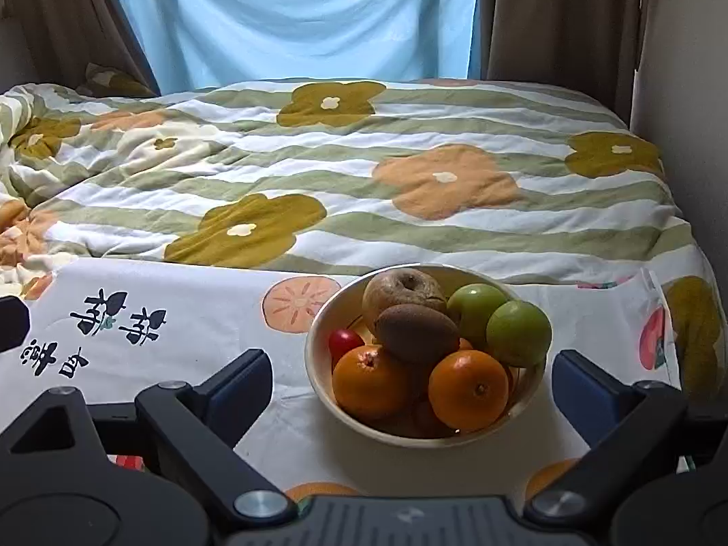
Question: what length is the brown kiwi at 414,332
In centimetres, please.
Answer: About 6.2 cm

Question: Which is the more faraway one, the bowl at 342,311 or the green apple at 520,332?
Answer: The bowl

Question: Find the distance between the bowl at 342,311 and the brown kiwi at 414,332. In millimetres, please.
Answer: About 115 mm

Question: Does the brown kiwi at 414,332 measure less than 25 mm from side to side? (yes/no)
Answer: No

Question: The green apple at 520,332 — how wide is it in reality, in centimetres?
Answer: About 5.2 cm

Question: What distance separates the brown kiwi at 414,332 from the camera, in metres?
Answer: About 0.371 m

